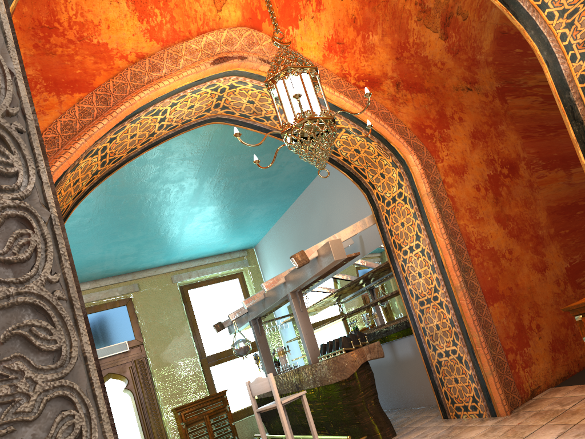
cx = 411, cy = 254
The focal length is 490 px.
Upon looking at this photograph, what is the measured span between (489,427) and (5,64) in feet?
16.7

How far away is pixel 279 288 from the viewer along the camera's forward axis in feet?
24.6

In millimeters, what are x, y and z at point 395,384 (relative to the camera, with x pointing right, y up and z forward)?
(-213, -2210, 8277)

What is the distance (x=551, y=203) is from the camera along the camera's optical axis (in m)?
6.97

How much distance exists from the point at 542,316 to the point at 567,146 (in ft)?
9.55

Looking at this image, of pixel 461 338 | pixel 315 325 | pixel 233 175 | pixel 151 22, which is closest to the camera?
pixel 151 22

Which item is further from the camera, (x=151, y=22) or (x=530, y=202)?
(x=530, y=202)

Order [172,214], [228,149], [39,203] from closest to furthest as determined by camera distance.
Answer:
[39,203] → [228,149] → [172,214]

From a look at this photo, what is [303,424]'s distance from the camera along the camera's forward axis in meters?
7.77

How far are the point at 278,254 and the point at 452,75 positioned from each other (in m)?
6.38

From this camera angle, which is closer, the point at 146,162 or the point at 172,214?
the point at 146,162

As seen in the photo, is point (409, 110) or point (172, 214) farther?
point (172, 214)

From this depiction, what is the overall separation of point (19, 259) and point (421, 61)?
6.08m

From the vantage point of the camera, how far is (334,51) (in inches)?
219

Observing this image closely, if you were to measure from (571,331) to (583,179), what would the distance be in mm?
2527

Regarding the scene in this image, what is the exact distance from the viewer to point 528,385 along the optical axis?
5758 millimetres

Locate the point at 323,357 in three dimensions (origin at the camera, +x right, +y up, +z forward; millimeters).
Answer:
(-1107, -1352, 6382)

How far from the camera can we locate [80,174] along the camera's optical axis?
172 inches

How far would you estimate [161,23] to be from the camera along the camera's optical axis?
446cm

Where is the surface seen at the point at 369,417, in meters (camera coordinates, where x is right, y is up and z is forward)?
(-0.49, -2.10, 6.28)

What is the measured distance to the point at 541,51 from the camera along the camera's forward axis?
13.4 feet

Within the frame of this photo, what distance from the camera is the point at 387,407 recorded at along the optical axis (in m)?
8.65

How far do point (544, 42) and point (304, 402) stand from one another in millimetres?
4995
